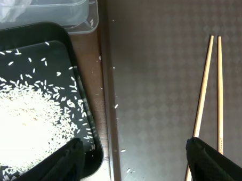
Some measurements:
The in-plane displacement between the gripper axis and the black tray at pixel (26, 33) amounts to 5.0 inches left and 1.5 inches up.
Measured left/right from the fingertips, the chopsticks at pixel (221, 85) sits 5.7 inches right.
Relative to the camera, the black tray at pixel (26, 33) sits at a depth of 8.0 inches.
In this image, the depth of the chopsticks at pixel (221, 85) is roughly 11.4 inches.
